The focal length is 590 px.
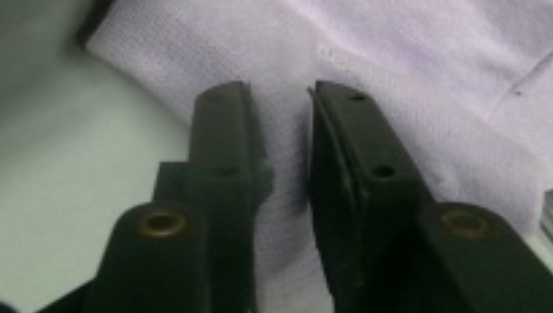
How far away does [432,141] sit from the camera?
10.2 cm

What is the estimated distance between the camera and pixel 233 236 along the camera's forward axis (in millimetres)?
72

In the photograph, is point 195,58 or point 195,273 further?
point 195,58

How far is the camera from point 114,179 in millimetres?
115

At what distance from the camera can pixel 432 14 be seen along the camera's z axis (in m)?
0.114

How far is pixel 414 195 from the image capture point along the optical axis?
0.240ft

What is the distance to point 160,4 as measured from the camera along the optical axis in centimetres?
10.0

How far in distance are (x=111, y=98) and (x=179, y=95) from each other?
24mm

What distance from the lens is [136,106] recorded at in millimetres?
118

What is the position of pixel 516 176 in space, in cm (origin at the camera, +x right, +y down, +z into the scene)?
(4.0, 0.3, 10.2)

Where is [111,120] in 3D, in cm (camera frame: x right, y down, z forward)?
(-3.4, -0.7, 11.8)

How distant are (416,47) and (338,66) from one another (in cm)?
1.9

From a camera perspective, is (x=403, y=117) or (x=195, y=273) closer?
(x=195, y=273)

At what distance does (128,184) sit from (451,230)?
0.225ft

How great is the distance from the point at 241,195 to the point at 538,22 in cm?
7.8

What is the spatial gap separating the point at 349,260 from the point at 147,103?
2.31 inches

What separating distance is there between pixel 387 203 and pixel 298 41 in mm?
39

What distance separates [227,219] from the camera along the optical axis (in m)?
0.072

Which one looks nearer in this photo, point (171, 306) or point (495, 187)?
point (171, 306)

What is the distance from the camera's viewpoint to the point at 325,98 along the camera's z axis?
0.093 metres

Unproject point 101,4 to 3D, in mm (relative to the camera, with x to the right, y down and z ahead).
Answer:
(-38, -33, 122)
